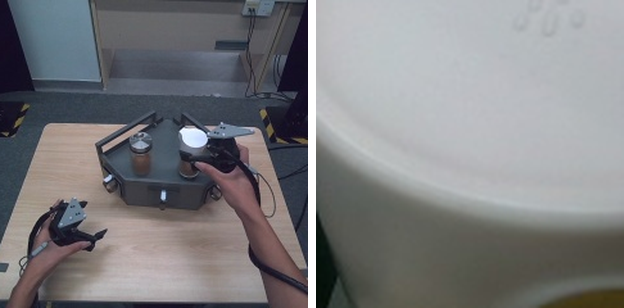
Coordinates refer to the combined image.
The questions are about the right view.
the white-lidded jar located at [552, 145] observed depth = 1.9 inches
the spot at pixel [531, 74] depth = 2.1 inches
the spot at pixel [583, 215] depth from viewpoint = 1.7 inches
